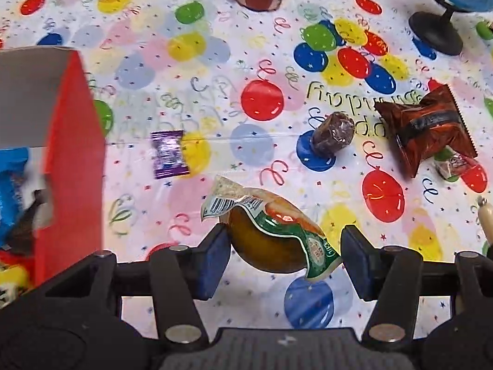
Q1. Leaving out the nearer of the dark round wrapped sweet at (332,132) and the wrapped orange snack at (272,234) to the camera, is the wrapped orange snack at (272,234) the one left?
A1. No.

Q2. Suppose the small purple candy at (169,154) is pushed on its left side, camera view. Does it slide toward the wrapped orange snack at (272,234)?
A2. Yes.

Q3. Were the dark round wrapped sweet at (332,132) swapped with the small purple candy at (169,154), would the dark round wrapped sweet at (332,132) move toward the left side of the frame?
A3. Yes.

